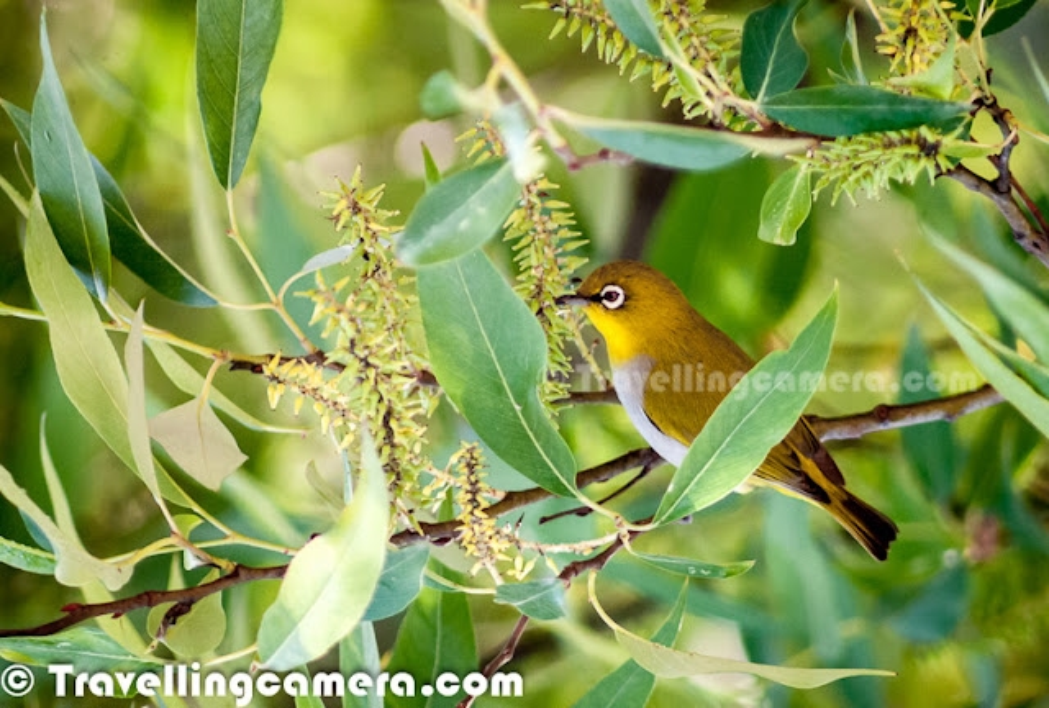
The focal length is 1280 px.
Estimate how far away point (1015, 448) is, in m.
0.42
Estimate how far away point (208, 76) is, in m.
0.27
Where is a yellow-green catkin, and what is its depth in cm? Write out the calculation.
Pixel: (364, 348)
Edges: (358, 167), (400, 499)
Size in the image = √((400 − 358)² + (499 − 167)²) = 335 px
Physical size ≈ 6.8 cm
Distance = focal length × physical size ÷ size in the image = 1280 × 6.8 ÷ 335 = 26.0 cm
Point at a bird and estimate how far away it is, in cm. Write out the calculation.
Pixel: (695, 385)
Edges: (584, 281), (885, 553)
Size in the image = √((885 − 584)² + (553 − 281)²) = 406 px
Physical size ≈ 10.2 cm
Distance = focal length × physical size ÷ size in the image = 1280 × 10.2 ÷ 406 = 32.2 cm
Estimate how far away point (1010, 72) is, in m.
0.40
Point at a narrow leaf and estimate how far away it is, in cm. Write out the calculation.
Pixel: (84, 344)
Edges: (35, 197), (176, 502)
Size in the image = √((176 − 35)² + (502 − 197)²) = 336 px
Physical size ≈ 7.0 cm
Distance = focal length × physical size ÷ size in the image = 1280 × 7.0 ÷ 336 = 26.7 cm
